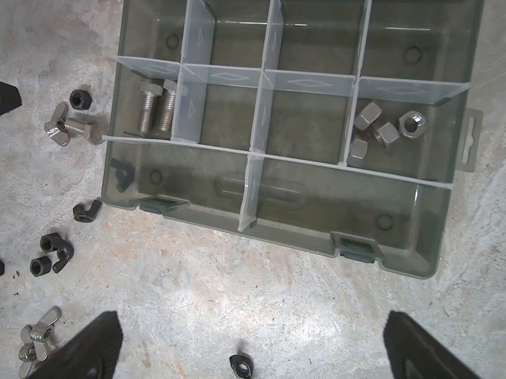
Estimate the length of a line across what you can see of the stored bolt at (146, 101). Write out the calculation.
Physical size ≈ 5.0 cm
Edge pixels: (138, 129), (153, 83)
Size in the image = √((153 − 138)² + (129 − 83)²) = 48 px
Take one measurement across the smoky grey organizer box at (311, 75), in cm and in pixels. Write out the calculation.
Physical size ≈ 29.9 cm
Edge pixels: (119, 49), (466, 96)
Size in the image = √((466 − 119)² + (96 − 49)²) = 350 px
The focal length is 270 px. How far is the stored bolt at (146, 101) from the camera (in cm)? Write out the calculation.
Distance = focal length × physical size ÷ size in the image = 270 × 5.0 ÷ 48 = 28.1 cm
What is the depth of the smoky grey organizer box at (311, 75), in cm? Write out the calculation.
Distance = focal length × physical size ÷ size in the image = 270 × 29.9 ÷ 350 = 23.1 cm
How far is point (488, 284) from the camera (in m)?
0.230
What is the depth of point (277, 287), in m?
0.275
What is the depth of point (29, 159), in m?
0.354
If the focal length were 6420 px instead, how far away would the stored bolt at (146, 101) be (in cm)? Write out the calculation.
Distance = focal length × physical size ÷ size in the image = 6420 × 5.0 ÷ 48 = 668.8 cm
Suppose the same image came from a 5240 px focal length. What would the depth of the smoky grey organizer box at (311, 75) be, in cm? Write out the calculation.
Distance = focal length × physical size ÷ size in the image = 5240 × 29.9 ÷ 350 = 447.6 cm
